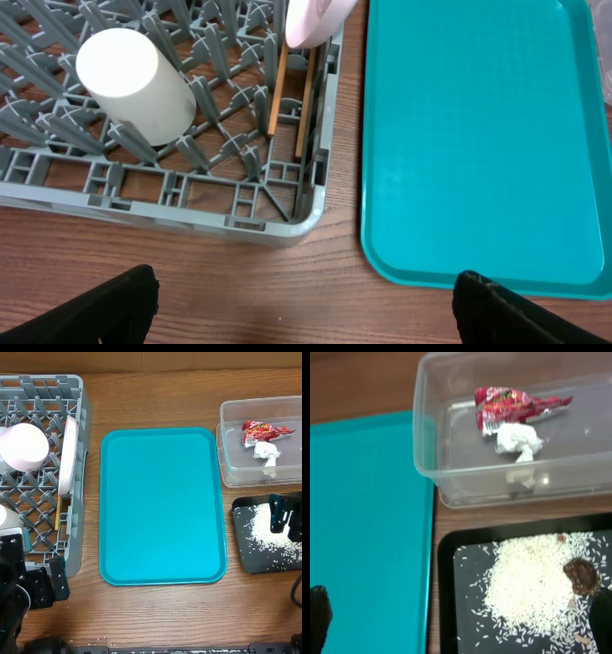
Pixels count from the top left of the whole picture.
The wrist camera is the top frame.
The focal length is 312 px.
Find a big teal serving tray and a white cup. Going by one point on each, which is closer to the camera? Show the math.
Big teal serving tray: at (478, 134), depth ≈ 37.0 cm
White cup: at (129, 81), depth ≈ 22.3 cm
Depths: 22.3 < 37.0
Answer: white cup
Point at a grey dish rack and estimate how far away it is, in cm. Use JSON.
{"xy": [250, 201], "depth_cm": 31.3}
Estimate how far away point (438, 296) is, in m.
0.323
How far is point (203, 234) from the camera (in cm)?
31.0
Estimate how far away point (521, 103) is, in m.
0.386
